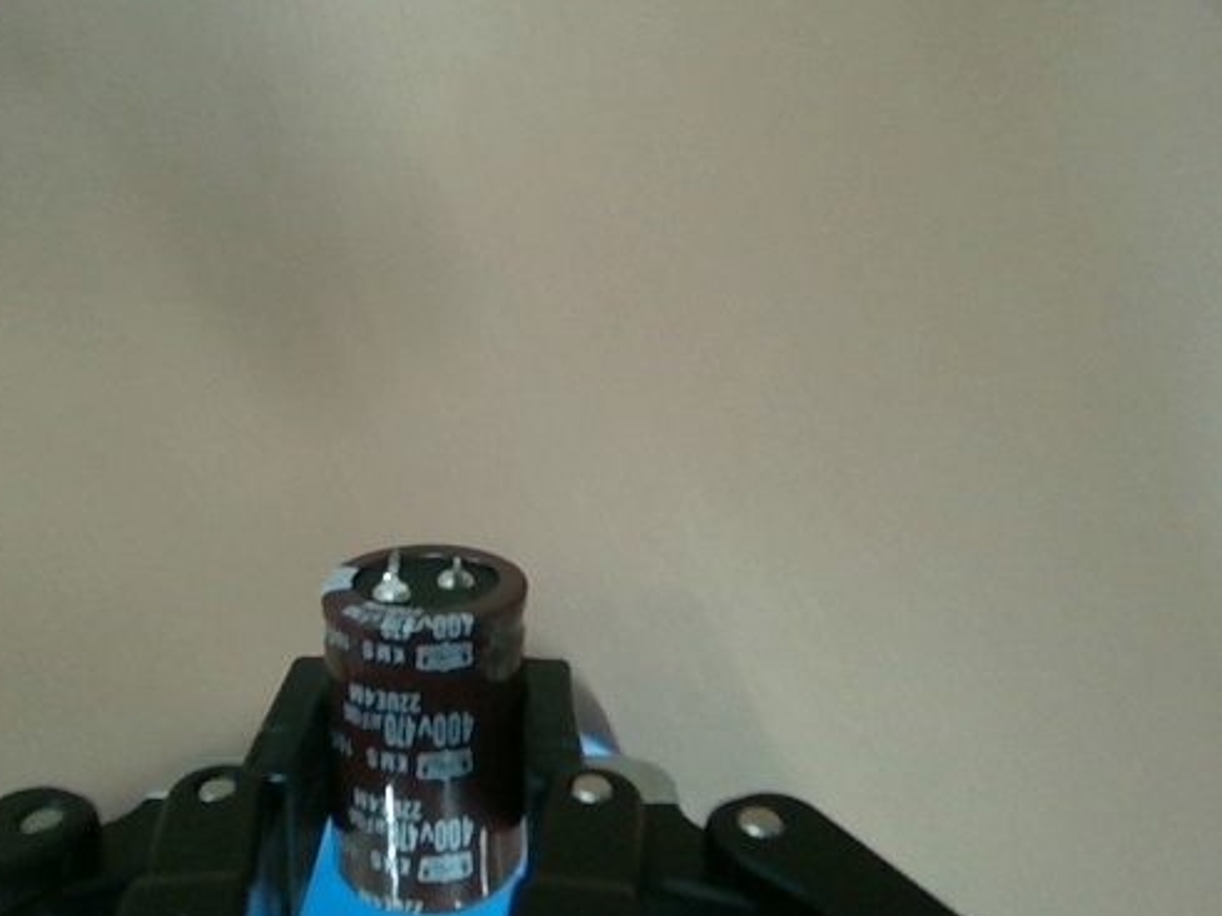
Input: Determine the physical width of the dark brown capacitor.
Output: 2.7 centimeters
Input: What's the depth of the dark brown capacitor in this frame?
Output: 12.8 centimeters
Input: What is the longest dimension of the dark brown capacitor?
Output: 5.1 centimeters
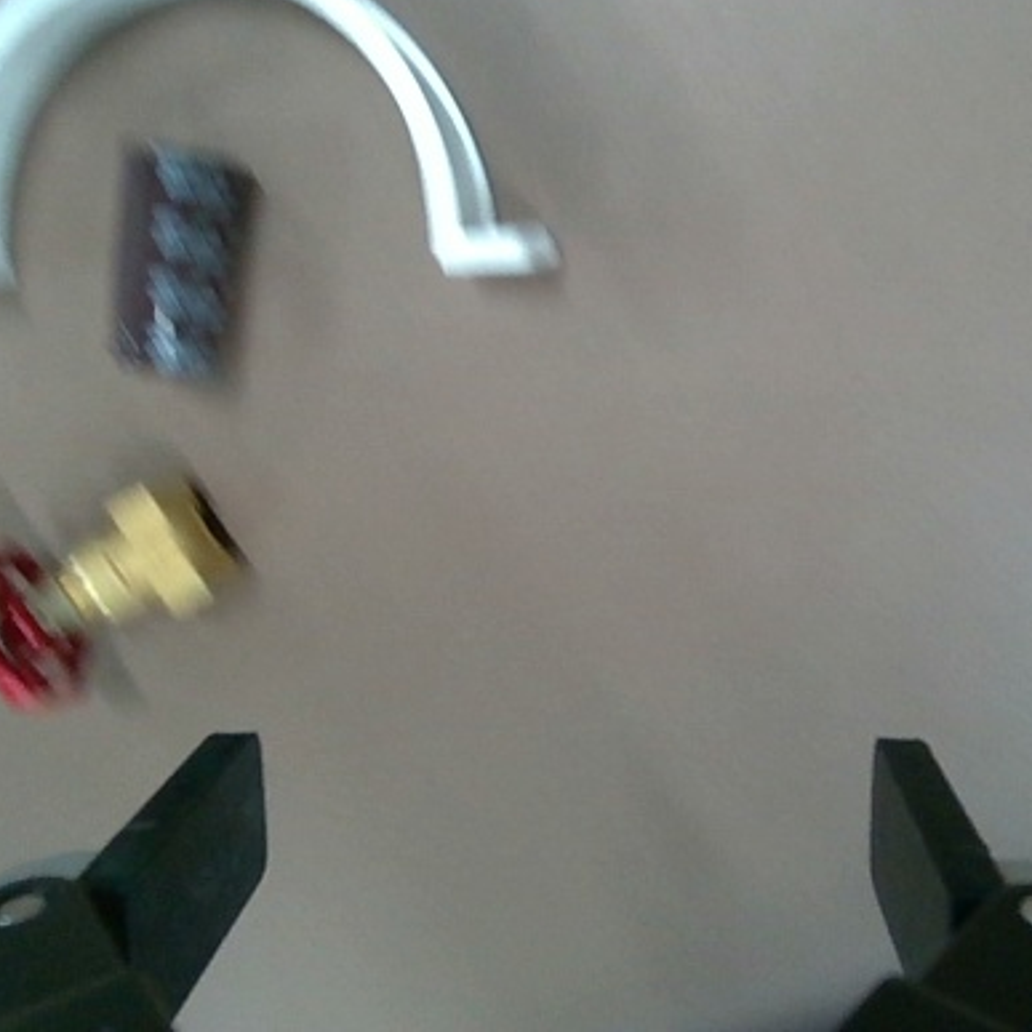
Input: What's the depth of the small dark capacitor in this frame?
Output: 28.4 centimeters
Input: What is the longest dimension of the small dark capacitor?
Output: 6.2 centimeters
